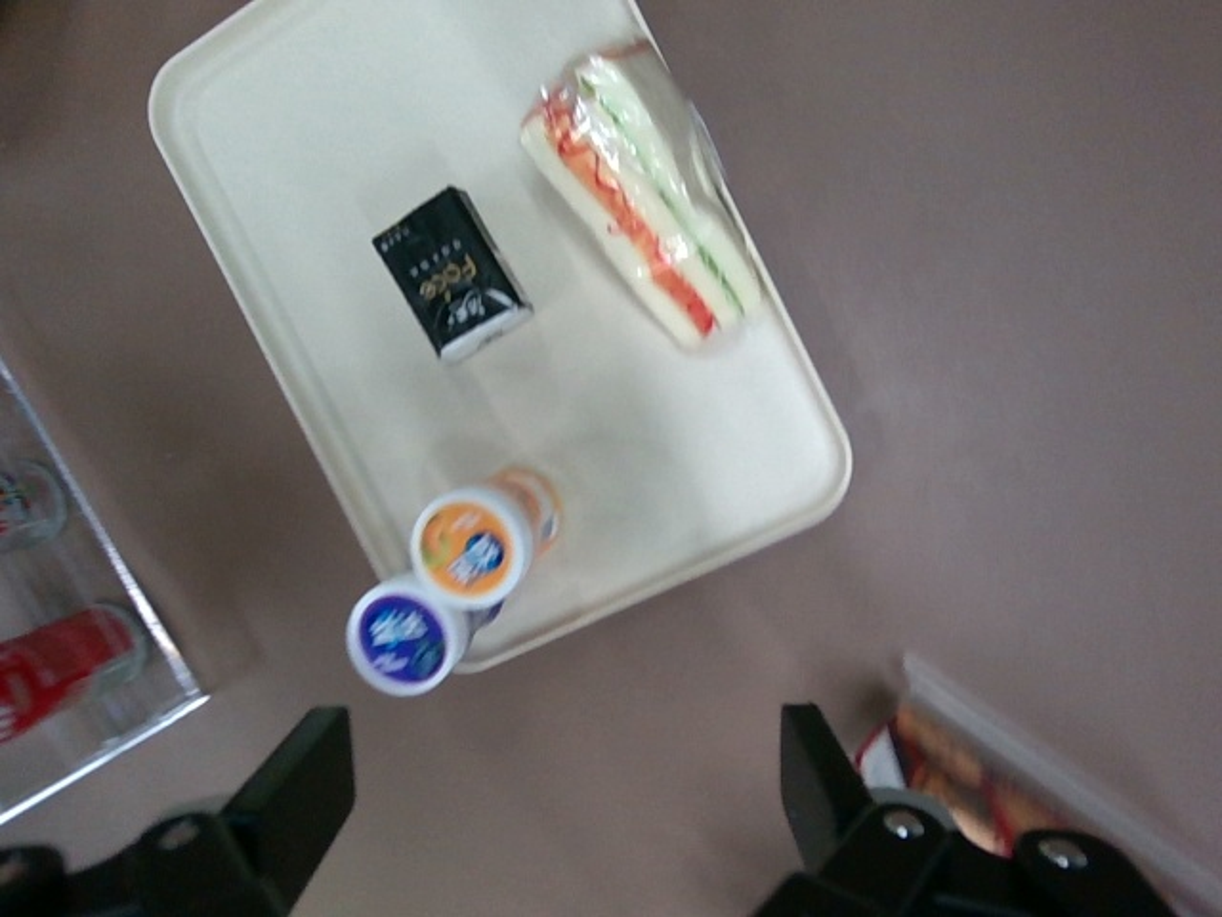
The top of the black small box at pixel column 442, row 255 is 32 millimetres above the table.
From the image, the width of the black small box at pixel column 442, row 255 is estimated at 53 millimetres.
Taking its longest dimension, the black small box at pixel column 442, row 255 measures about 75 millimetres.
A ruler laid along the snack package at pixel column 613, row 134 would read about 138 millimetres.
